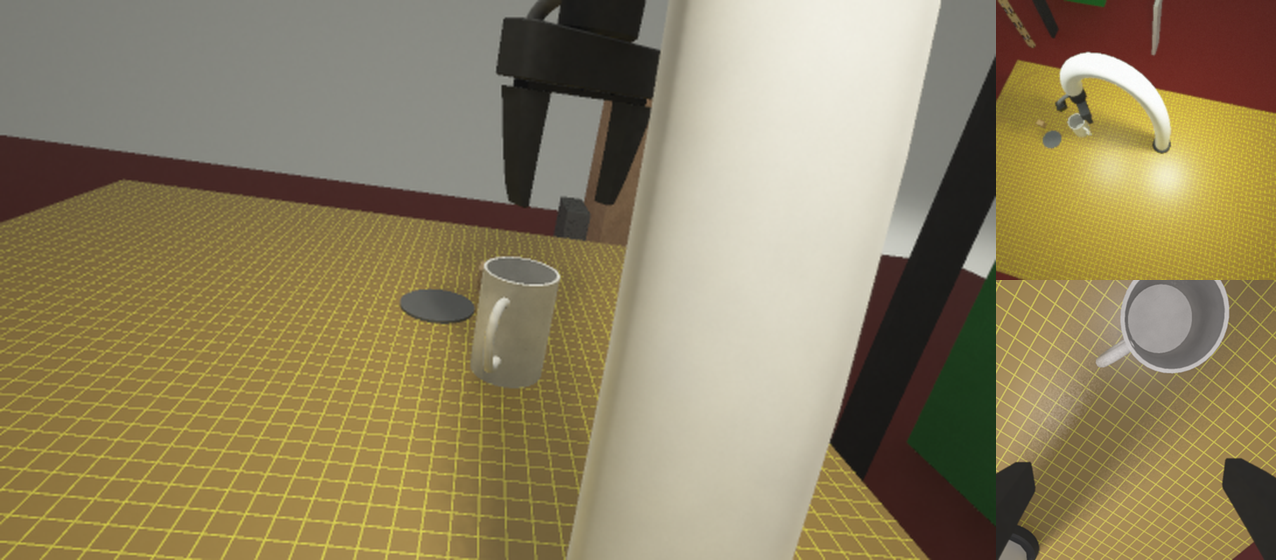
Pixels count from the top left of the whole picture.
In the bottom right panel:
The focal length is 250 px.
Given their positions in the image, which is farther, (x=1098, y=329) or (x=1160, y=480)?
(x=1160, y=480)

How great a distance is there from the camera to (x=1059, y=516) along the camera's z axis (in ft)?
1.28

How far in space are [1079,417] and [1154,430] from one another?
0.10m

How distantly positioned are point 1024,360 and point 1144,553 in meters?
0.34

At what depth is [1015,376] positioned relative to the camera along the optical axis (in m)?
0.31

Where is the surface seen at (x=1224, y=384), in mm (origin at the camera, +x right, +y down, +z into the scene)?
(109, -43, 317)

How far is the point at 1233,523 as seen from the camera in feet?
1.30

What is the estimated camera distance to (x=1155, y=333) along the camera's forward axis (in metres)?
0.29

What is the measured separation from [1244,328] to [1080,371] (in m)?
0.20

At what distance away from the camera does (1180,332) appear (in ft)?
0.95

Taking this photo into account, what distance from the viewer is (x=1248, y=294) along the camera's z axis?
281 mm

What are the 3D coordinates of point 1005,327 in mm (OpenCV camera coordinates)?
(-152, -107, 290)

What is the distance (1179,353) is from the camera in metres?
0.26

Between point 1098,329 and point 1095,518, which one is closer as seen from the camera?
point 1098,329

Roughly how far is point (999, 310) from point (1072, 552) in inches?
14.62

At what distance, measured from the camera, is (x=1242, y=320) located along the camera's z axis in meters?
0.29

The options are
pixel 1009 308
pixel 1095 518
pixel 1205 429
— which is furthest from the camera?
pixel 1095 518
